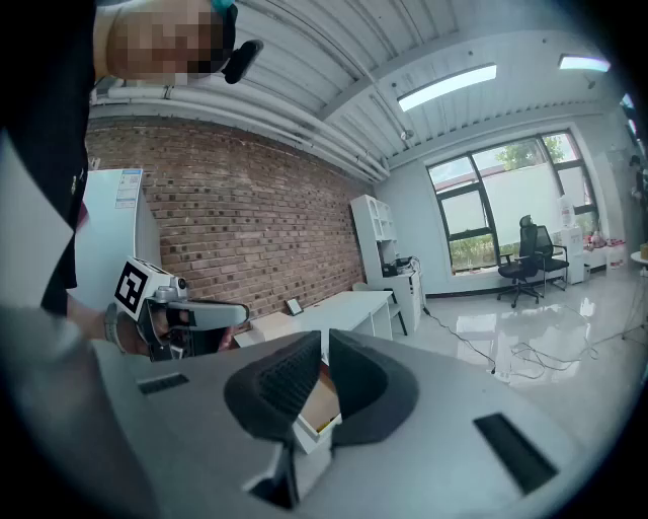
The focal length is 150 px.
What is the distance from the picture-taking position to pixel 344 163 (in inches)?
80.07

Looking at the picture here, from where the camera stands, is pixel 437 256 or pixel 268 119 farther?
pixel 437 256

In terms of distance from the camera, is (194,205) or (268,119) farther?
(268,119)

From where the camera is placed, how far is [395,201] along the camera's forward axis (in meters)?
2.728

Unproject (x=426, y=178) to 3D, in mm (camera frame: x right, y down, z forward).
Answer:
(1851, -1400, 2297)

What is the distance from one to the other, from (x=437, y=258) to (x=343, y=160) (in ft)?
7.464

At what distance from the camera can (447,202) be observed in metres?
2.281

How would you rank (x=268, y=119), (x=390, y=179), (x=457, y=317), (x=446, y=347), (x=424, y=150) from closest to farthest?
(x=268, y=119), (x=446, y=347), (x=457, y=317), (x=424, y=150), (x=390, y=179)

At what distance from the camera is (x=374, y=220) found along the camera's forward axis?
1.952 meters

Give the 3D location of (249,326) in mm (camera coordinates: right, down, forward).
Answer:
(-527, 498, 951)

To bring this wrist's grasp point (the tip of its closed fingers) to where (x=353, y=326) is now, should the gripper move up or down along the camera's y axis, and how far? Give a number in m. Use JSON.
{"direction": "down", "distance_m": 0.366}

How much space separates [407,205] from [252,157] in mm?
2627

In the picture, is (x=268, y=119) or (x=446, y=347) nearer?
(x=268, y=119)

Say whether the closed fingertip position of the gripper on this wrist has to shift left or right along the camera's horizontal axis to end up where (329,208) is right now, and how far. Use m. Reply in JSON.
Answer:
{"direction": "right", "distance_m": 0.065}

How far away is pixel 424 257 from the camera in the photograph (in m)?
2.490

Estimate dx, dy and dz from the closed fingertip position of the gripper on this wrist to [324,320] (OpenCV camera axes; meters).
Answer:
(0.005, 0.377, 0.860)

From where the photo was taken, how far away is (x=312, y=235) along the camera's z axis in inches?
60.59

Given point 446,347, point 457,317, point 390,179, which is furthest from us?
point 390,179

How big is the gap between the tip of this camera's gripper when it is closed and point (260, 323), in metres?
0.964

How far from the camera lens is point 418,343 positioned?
4.594ft

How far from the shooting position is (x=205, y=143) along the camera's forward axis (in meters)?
0.856

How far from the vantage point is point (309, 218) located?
1.545 metres

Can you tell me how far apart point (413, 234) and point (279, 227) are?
2.417 metres

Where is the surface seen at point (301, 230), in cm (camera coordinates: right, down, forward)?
(-22.8, -24.5, 144.8)

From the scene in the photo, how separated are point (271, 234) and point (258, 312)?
623mm

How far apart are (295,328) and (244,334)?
0.365m

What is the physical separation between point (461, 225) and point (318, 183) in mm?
2580
